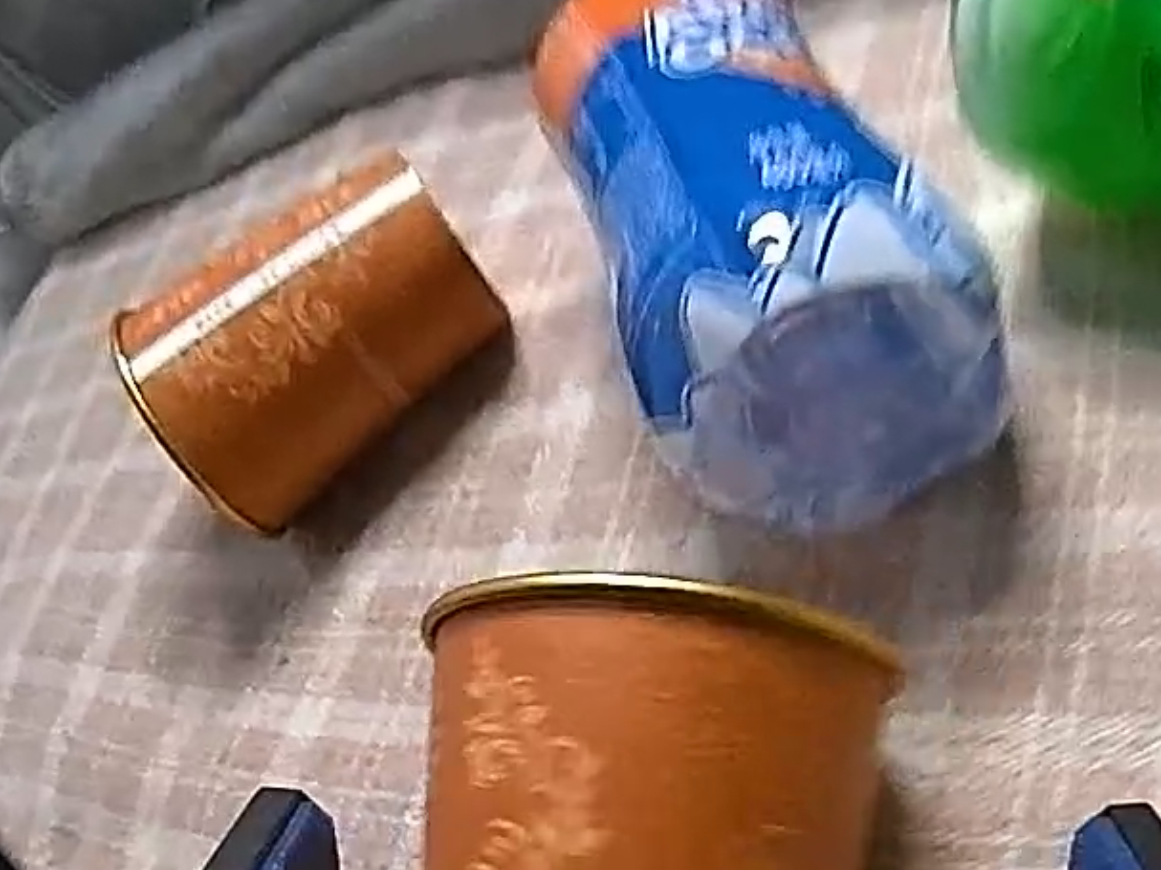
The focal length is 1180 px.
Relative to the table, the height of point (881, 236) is 5.6 centimetres.
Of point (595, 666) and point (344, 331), point (344, 331) is lower.
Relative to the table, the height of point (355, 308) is 4.1 centimetres.
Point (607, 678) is 6.7 centimetres above the table.
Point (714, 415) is 4.8 centimetres above the table.
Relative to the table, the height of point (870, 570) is 0.0 centimetres.
